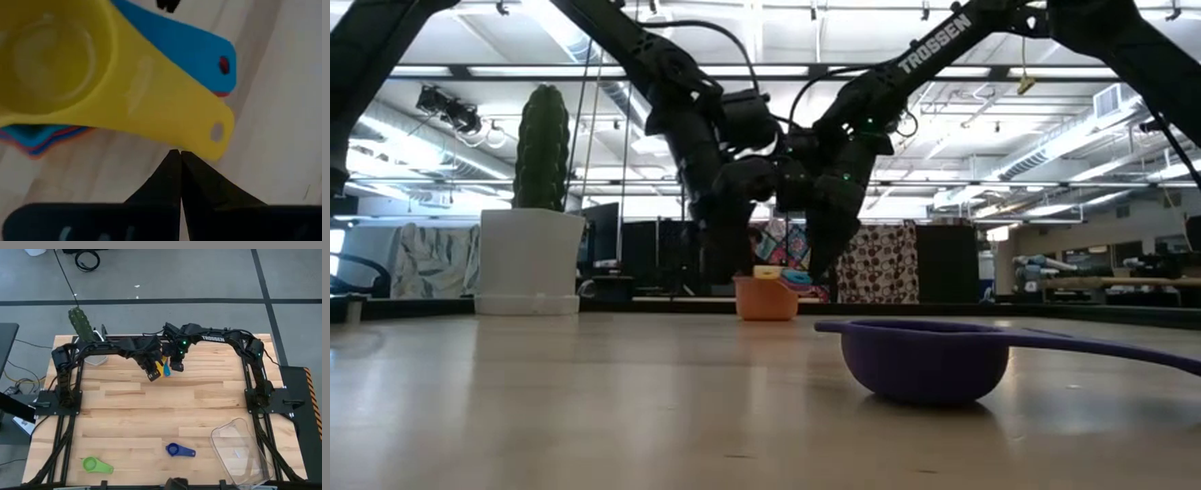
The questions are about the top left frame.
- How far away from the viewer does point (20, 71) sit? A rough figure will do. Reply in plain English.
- Roughly 93 millimeters.
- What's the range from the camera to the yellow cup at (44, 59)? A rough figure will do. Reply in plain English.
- Depth: 96 millimeters.
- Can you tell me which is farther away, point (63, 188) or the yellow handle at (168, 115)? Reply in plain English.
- I'd go with point (63, 188).
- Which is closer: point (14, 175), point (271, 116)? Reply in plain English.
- The nearer one is point (14, 175).
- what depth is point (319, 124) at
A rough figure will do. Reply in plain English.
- It's 201 millimeters away.
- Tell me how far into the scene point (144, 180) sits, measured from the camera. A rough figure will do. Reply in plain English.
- 161 millimeters or so.
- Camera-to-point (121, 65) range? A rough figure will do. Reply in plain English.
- Somewhere near 82 millimeters.
